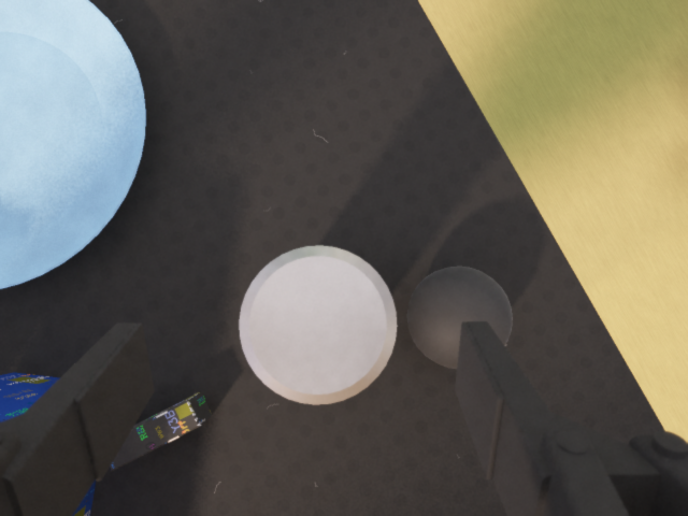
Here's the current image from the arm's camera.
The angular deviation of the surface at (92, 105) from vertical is 90°.
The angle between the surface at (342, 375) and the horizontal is 0°.
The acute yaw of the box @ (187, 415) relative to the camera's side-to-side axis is 27°.
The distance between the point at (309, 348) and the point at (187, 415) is 135 mm.
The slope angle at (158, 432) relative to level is 0°.
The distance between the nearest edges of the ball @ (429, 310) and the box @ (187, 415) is 124 mm.
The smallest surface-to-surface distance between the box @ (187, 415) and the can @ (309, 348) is 58 mm.
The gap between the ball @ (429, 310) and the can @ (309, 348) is 21 mm.
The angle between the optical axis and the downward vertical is 6°.
